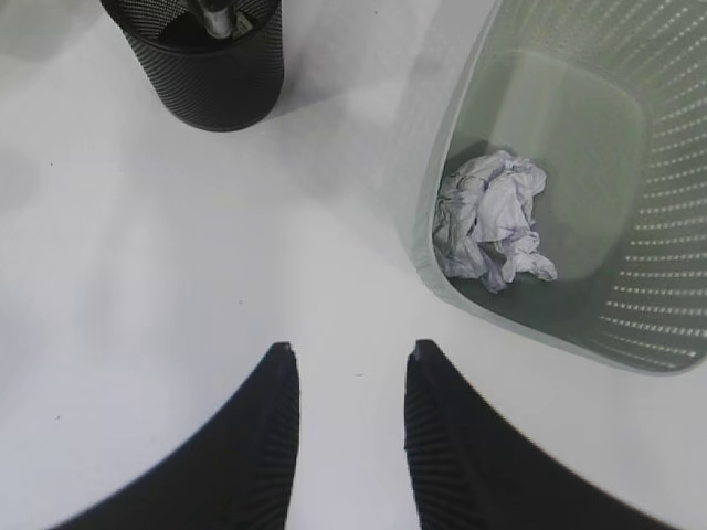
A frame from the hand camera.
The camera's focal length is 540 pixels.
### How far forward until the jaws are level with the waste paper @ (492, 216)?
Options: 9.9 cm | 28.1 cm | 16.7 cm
16.7 cm

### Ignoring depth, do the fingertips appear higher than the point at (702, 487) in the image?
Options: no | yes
yes

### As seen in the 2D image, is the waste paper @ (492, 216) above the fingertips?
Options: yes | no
yes

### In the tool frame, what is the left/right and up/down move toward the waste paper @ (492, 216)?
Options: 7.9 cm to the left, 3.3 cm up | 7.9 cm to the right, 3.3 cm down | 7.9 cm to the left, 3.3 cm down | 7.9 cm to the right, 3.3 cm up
7.9 cm to the right, 3.3 cm down

